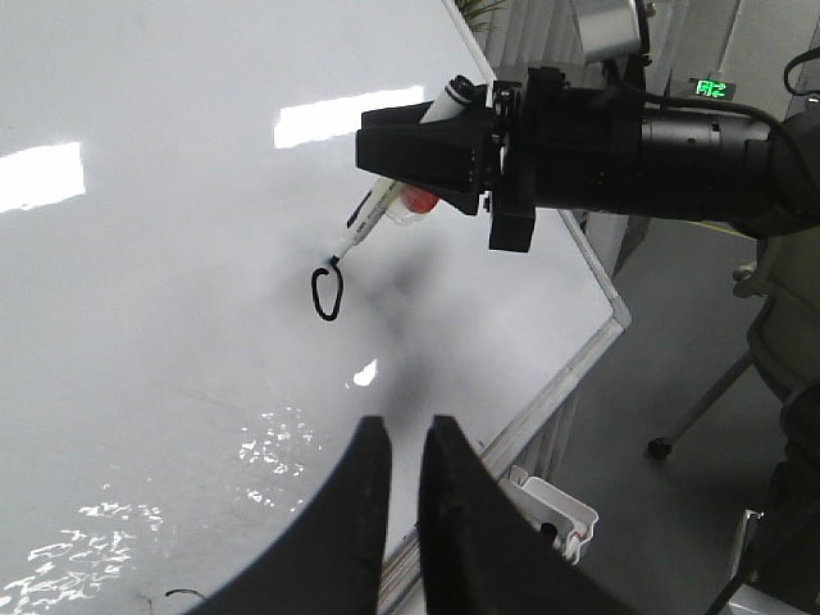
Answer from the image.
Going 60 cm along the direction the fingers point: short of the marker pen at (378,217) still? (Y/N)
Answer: N.
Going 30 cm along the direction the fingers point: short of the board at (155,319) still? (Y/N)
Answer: N.
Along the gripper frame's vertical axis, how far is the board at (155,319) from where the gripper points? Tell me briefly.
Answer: Shift 5.1 cm down.
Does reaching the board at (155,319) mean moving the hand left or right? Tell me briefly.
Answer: Hmm, left.
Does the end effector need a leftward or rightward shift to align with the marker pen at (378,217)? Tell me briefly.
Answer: Left, I think.
